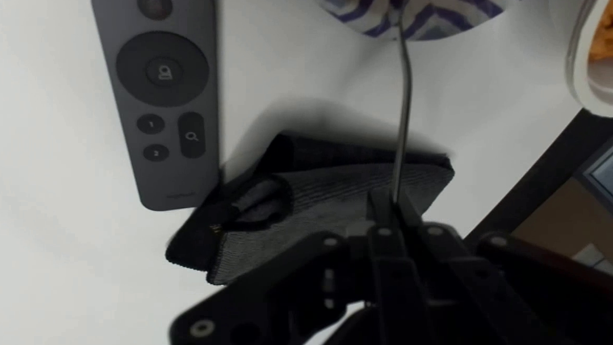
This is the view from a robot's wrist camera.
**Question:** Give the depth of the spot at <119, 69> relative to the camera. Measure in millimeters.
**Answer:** 171 mm

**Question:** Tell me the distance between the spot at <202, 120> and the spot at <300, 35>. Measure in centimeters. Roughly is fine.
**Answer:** 7 cm

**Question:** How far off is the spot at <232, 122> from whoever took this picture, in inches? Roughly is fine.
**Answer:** 8 in

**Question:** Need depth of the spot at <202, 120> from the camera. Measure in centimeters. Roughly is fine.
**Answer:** 20 cm

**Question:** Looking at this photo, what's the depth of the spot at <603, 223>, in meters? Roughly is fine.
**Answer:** 1.86 m

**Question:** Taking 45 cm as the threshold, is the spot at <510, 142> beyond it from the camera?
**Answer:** No

